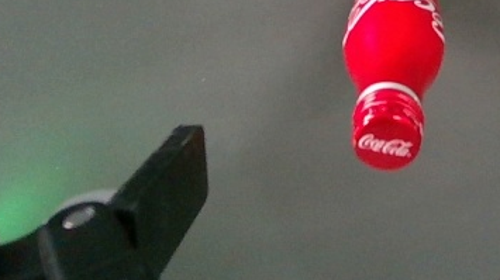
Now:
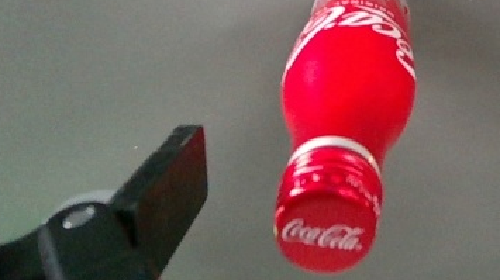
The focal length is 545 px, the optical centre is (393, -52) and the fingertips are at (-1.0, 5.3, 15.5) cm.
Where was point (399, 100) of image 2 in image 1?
[433, 58]
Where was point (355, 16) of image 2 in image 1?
out of view
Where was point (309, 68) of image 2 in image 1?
[367, 33]
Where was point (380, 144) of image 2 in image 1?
[421, 87]
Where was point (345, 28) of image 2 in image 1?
[394, 2]
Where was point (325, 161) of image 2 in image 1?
[386, 98]
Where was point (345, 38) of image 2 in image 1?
[394, 10]
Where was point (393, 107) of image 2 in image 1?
[429, 63]
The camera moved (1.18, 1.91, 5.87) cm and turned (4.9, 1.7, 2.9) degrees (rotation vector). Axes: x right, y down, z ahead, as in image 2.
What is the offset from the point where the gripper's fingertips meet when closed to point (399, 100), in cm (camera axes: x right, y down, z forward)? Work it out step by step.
In image 1: (433, 58)
Lens distortion: small
With the camera's turn undone = (433, 58) rotated by (-4.9, -1.7, -2.9) degrees = (424, 105)
Parallax in x = 424 - 399 = 25 px
Pixels from centre = 424 - 393 = 31 px
Depth = (focal length · move right - pixels from centre · move ahead) / parallax = (545 · 1.18 - 31 · 5.87) / 25 = (643.1 - 181.97) / 25 = 461.13 / 25 = 18.4 cm
Right of the camera = (x - centre x) · depth / focal length = (399 - 393) · 18.4 / 545 = 0.2 cm
Down from the camera = (y - centre y) · depth / focal length = (100 - (-52)) · 18.4 / 545 = 5.1 cm
From the fingertips = (right, down, depth) - fingertips = (0.2, 5.1, 18.4) - (-1.0, 5.3, 15.5) = (1.2, -0.2, 2.9) cm
Between the fingers? no
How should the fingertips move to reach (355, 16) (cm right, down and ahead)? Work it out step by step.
In image 1: out of view, so can't triangulate
Estimated depth ≈ 21.2 cm
Right of the camera = (x - centre x) · depth / focal length = (355 - 393) · 21.2 / 545 = -1.5 cm
Down from the camera = (y - centre y) · depth / focal length = (16 - (-52)) · 21.2 / 545 = 2.6 cm
From the fingertips = (right, down, depth) - fingertips = (-1.5, 2.6, 21.2) - (-1.0, 5.3, 15.5) = (-0.5, -2.7, 5.7) cm
Between the fingers? no
